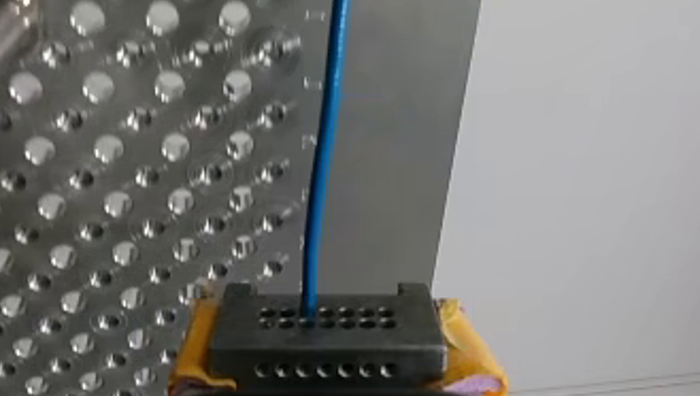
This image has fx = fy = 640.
Is the spot at 294,262 less than 10 cm out from the lens? Yes or no? Answer: no
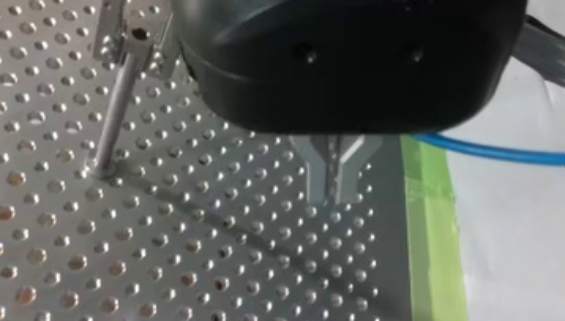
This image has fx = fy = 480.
Is the metal fork clip at 112,16 less than 40 cm out from the lens? Yes or no? Answer: yes
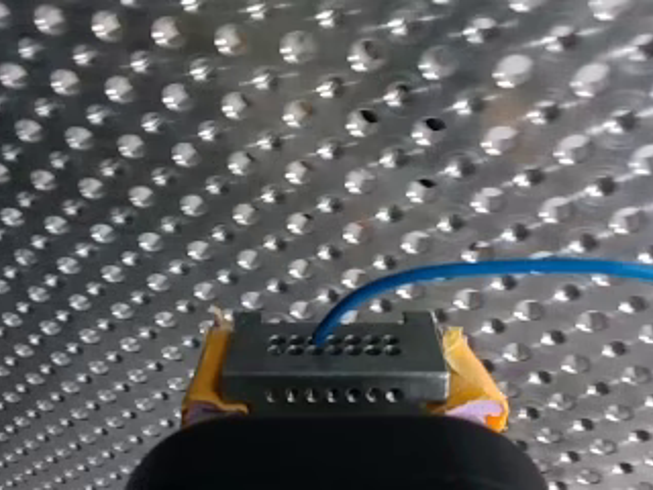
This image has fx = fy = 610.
Is the spot at 435,237 less than 30 cm out from the lens? Yes or no? Answer: yes
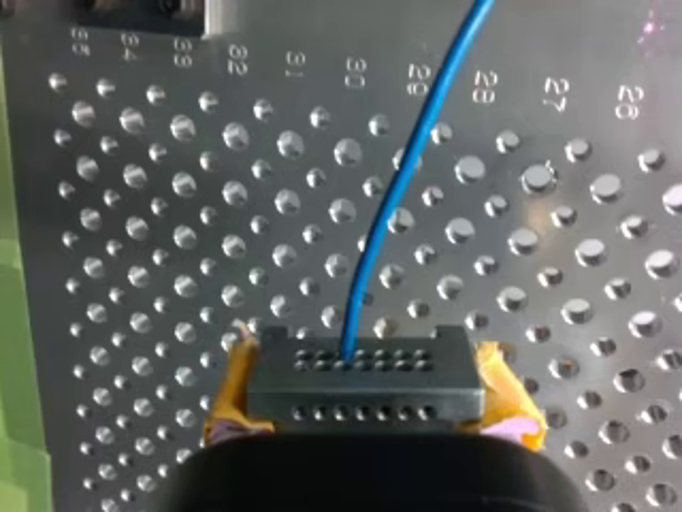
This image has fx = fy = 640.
Is the spot at 371,129 less than 10 cm out from the lens? Yes or no? Answer: no
